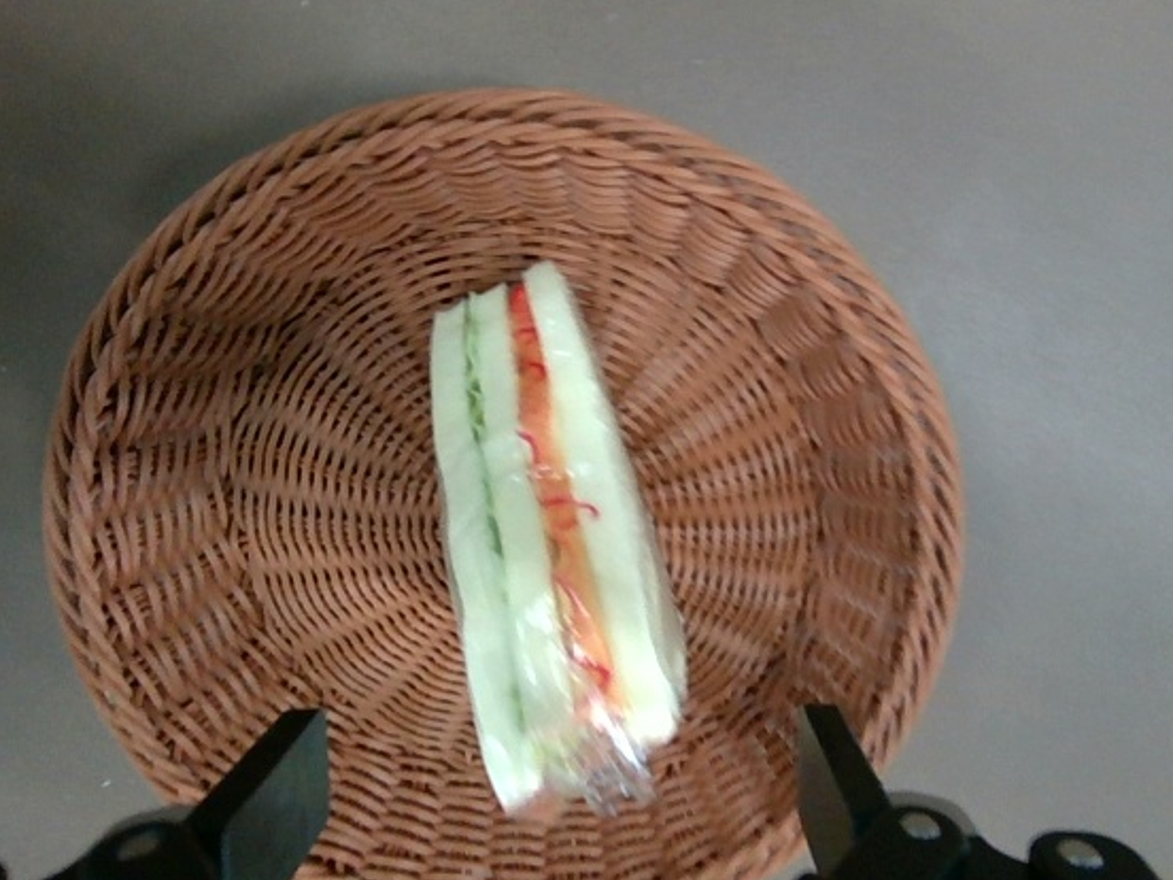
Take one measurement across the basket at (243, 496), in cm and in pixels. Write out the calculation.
Physical size: about 28.6 cm
Edge pixels: (45, 489), (959, 489)
Apparent size = 959 - 45 = 914 px
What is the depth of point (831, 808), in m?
0.123
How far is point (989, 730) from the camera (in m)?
0.350
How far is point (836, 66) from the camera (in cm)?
28.9
